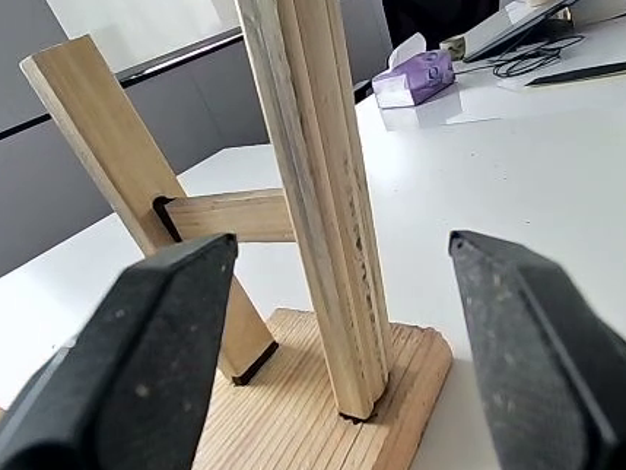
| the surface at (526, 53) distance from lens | 0.746 m. |
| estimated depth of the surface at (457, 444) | 0.214 m. |
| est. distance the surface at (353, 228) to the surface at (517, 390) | 0.115 m. |
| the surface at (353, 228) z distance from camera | 0.179 m. |
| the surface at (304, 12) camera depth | 0.142 m. |
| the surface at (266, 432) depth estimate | 0.240 m. |
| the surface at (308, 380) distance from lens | 0.260 m. |
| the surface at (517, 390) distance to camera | 0.068 m. |
